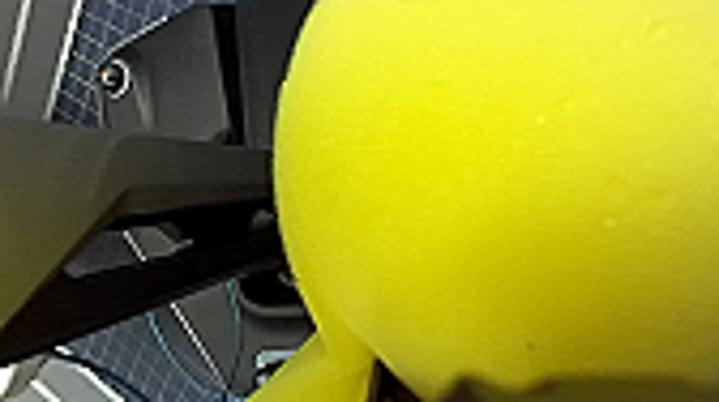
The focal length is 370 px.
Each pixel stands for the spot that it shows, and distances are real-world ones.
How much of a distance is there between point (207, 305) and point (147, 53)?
35.6 cm

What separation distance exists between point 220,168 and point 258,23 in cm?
40.4

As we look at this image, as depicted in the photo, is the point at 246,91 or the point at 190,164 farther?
the point at 246,91

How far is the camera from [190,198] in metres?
0.17

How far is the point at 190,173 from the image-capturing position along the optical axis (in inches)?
6.53

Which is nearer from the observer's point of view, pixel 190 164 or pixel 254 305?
pixel 190 164

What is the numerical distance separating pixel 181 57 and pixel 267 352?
39.7cm

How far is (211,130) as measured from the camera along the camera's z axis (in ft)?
1.57

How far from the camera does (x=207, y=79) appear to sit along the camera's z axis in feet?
1.58

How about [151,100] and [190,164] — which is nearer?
[190,164]

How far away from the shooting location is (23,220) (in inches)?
4.63

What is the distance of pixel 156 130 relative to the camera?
0.51 metres

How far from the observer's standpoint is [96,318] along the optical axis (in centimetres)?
13.7

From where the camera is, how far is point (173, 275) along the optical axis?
16.7cm

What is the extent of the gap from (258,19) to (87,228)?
458 millimetres

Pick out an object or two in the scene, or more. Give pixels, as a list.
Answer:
- blue-tiled floor (113,357)
- sponge (494,186)

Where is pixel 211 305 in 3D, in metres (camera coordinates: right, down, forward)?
(-0.176, 0.130, 0.478)

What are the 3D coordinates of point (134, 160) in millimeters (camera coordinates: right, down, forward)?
(-86, -18, 150)
